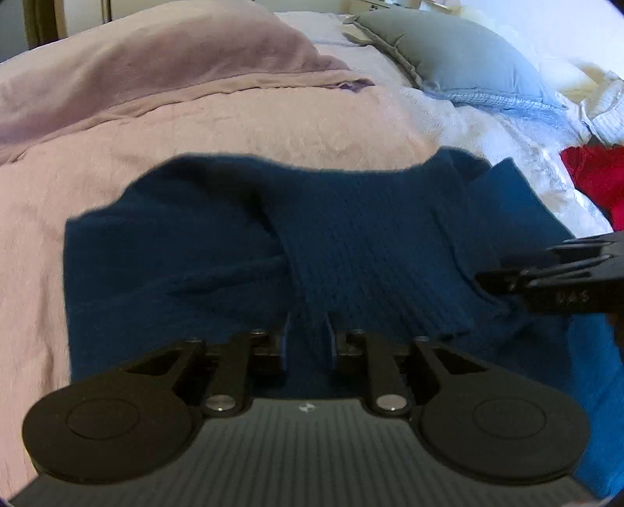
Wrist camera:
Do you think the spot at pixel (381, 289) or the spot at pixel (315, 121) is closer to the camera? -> the spot at pixel (381, 289)
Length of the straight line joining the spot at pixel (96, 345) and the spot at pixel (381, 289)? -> 0.169 m
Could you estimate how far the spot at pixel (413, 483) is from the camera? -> 0.036 m
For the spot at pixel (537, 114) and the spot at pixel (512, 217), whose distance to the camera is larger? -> the spot at pixel (537, 114)
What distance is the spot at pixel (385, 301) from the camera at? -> 0.162 m
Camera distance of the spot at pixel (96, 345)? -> 0.123 m
